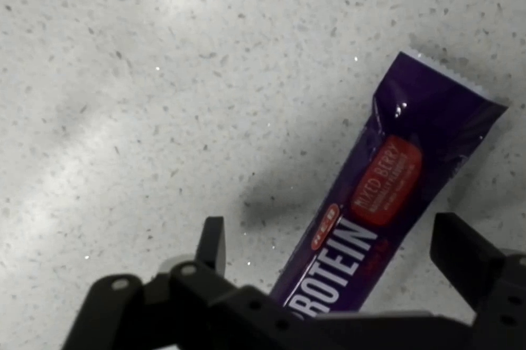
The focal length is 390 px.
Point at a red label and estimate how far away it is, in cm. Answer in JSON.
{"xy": [391, 175], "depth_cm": 15.2}
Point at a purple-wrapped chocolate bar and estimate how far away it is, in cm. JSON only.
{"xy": [434, 116], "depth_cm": 14.9}
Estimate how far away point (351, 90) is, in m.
0.16
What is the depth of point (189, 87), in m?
0.16
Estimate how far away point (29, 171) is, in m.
0.17
